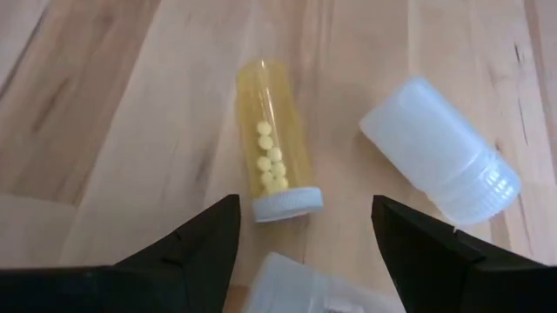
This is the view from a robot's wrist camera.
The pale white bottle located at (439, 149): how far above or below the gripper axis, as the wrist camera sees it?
Up 21 mm.
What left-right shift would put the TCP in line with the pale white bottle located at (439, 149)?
Right 49 mm.
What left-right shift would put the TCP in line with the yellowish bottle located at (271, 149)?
Left 15 mm.
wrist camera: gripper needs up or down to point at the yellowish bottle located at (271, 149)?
Up.
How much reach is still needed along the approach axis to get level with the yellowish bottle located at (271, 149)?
8 mm.
